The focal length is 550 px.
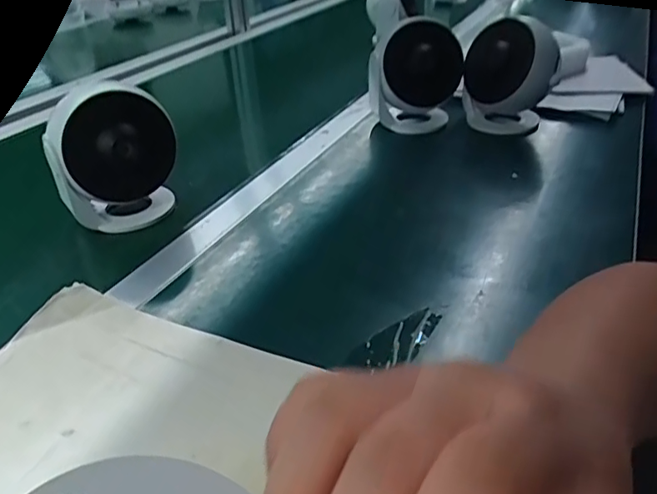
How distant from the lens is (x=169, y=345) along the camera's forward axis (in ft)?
1.297

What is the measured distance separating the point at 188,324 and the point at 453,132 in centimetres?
51.2

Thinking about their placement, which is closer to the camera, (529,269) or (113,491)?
(113,491)

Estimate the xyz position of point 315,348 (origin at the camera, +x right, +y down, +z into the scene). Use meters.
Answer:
(-0.009, 0.072, 0.387)

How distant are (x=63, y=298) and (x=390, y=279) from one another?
10.19 inches

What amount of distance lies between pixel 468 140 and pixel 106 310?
0.517m

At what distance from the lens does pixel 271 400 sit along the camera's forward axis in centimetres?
34.9

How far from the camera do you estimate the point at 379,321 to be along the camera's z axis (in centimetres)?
41.5

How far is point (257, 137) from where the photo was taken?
1423 millimetres

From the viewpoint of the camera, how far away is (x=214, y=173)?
153.5cm

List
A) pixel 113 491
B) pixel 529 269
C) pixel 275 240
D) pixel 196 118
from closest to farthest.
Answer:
pixel 113 491, pixel 529 269, pixel 275 240, pixel 196 118

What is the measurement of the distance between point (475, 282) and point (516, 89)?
1.197 feet

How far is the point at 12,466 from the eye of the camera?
316 mm

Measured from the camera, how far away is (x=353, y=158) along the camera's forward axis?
66.6 centimetres

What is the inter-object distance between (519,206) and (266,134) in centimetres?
95.7

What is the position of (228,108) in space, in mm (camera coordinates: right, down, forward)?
(-259, -358, 1419)

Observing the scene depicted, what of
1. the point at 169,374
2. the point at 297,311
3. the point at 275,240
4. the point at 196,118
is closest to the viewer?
the point at 169,374

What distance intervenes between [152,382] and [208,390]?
0.039 meters

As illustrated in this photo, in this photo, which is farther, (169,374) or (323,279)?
(323,279)

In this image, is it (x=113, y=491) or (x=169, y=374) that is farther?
(x=169, y=374)

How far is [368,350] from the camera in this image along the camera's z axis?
0.390 metres

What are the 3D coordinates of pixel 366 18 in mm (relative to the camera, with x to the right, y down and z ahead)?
(81, -484, 1160)

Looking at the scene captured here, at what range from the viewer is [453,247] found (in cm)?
49.1
